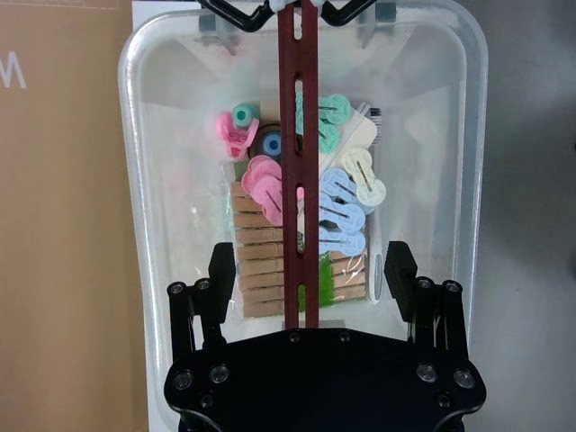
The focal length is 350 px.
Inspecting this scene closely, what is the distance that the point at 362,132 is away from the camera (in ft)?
1.08

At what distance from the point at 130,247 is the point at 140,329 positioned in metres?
0.11

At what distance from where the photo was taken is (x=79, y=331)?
44.1 cm

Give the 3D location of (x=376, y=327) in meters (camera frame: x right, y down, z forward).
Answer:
(0.099, 0.121, 0.387)

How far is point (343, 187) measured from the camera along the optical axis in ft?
1.11

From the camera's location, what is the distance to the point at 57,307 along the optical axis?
43.5 centimetres

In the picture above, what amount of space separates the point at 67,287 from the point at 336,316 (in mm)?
327

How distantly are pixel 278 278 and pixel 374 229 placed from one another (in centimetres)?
11.3

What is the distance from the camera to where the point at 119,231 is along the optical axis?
0.41 m

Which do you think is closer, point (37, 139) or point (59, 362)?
point (37, 139)

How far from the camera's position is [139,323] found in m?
0.44

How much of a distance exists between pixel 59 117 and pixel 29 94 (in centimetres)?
3.9

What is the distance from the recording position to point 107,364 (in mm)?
449

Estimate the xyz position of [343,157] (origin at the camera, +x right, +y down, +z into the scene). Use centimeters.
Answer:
(5.4, -5.5, 33.3)

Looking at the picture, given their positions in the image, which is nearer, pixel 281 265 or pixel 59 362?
pixel 281 265

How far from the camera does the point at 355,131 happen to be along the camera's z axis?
329 millimetres

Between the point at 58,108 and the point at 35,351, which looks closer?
the point at 58,108

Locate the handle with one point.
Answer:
(302, 108)
